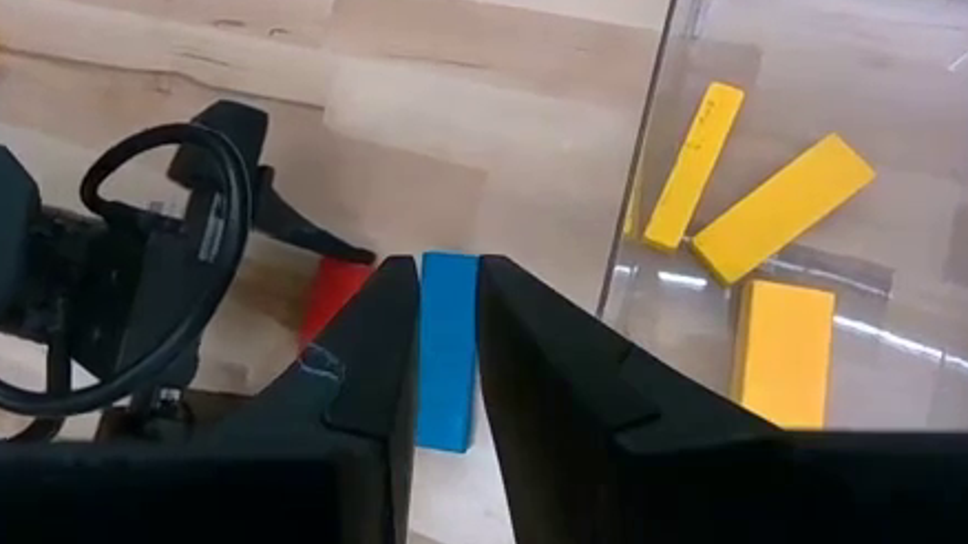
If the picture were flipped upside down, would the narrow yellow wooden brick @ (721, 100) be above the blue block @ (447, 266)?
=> no
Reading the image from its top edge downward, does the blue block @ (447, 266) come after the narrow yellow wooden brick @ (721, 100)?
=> yes
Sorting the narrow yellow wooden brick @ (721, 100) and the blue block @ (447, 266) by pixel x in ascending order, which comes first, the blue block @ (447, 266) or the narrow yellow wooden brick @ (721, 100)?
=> the blue block
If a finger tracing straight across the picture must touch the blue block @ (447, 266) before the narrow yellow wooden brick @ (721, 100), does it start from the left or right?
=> left
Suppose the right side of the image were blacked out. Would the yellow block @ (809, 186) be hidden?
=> yes
